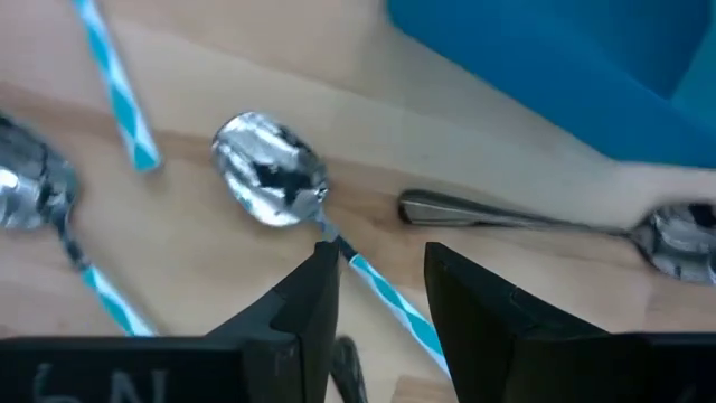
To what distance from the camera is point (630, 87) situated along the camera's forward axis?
0.428 feet

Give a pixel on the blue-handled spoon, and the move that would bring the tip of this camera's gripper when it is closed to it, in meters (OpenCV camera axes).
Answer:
[269, 185], offset (-0.050, -0.025, 0.059)

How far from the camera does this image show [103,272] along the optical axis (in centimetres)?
17.8

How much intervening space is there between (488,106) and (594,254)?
0.329ft

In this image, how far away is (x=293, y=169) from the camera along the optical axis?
170 millimetres

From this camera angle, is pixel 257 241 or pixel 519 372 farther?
pixel 257 241

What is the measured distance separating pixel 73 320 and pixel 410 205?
17.7 centimetres

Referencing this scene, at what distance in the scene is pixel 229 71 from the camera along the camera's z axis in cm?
18.0

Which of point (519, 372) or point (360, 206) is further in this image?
point (360, 206)

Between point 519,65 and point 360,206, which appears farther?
point 360,206

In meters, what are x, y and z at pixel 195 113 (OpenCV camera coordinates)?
(-0.079, -0.042, 0.180)

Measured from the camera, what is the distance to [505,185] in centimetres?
19.4

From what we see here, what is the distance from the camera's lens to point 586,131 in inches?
7.14

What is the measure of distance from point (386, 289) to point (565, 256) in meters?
0.102

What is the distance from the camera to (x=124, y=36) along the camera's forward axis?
0.577ft

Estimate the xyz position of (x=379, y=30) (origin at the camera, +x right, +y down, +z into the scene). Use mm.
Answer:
(12, -86, 186)

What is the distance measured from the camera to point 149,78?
0.177 metres

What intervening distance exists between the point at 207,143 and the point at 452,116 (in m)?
0.125
